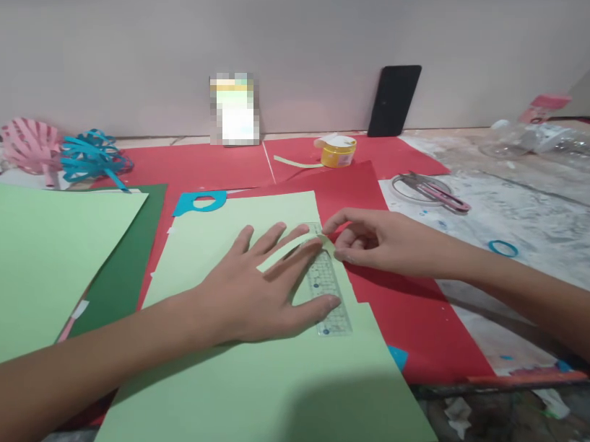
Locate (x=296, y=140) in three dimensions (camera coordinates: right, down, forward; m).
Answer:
(0.002, -0.241, 0.497)

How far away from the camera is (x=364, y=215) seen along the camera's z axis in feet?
0.737

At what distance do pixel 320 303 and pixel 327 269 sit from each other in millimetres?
54

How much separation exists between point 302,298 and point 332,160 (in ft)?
0.953

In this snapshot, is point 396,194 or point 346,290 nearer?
point 346,290

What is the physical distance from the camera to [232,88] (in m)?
0.435

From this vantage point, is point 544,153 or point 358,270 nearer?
point 358,270

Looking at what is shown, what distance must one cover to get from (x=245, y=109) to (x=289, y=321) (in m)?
0.485

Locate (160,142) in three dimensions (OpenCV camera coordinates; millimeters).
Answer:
(-292, -227, 455)

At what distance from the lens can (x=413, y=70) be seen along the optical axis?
0.416 metres

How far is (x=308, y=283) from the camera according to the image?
24.1 centimetres

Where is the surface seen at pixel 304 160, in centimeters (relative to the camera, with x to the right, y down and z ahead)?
(1.8, -15.3, 42.4)

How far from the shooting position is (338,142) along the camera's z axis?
14.71 inches

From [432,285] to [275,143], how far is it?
1.391 ft

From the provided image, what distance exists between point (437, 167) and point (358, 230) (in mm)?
262

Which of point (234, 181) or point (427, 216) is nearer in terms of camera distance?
point (427, 216)

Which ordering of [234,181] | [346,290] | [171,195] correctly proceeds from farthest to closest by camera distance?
[234,181], [171,195], [346,290]

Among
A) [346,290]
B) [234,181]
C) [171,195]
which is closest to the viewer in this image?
[346,290]

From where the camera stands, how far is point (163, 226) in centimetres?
28.1

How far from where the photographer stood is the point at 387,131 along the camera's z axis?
0.497 metres

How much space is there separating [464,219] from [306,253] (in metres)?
0.233

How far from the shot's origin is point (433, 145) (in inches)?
19.17

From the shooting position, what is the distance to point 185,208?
30.7cm
